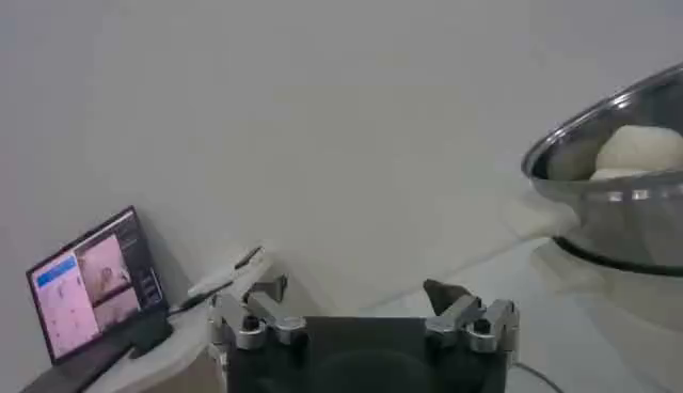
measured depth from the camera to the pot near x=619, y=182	0.23 metres
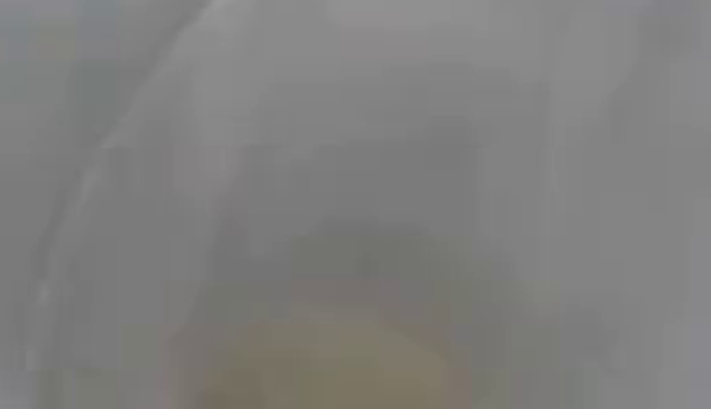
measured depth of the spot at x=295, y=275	0.24 metres
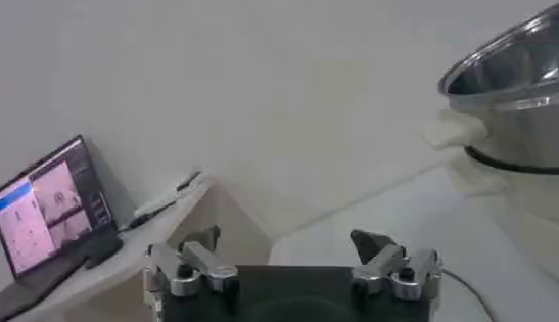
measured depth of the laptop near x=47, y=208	0.83 metres
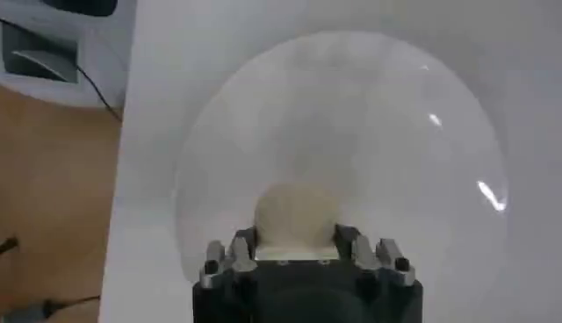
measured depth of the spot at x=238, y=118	0.25 metres
